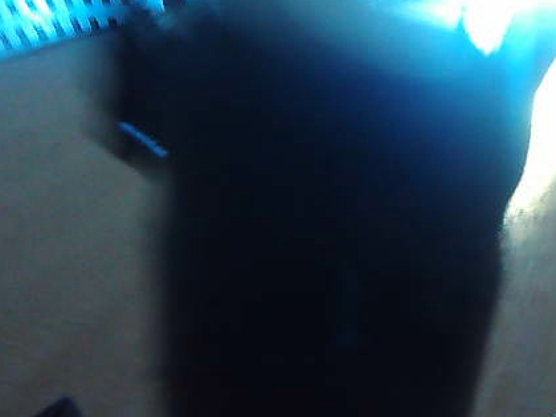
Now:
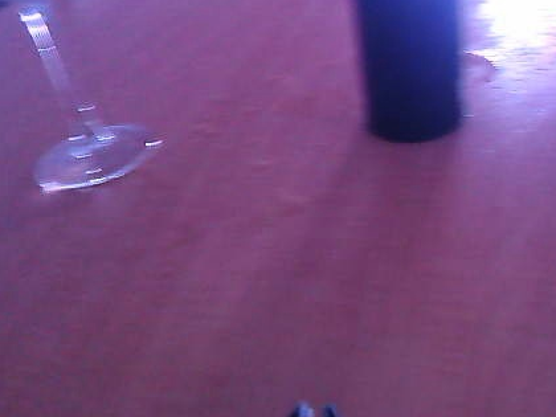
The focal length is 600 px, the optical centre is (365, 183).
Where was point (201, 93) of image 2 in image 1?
out of view
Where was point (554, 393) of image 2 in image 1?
out of view
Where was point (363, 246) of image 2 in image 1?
out of view
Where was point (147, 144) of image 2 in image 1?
out of view
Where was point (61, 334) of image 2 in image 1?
out of view
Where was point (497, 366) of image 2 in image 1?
out of view
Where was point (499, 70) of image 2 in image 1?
out of view
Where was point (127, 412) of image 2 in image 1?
out of view
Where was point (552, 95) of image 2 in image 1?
out of view
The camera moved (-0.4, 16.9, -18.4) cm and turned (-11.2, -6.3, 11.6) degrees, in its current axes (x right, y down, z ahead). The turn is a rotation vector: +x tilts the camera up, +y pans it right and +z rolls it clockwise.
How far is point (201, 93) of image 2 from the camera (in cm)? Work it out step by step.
In image 1: out of view, so can't triangulate
Depth ~ 47.2 cm
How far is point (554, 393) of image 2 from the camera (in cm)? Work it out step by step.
In image 1: out of view, so can't triangulate
Depth ~ 22.1 cm
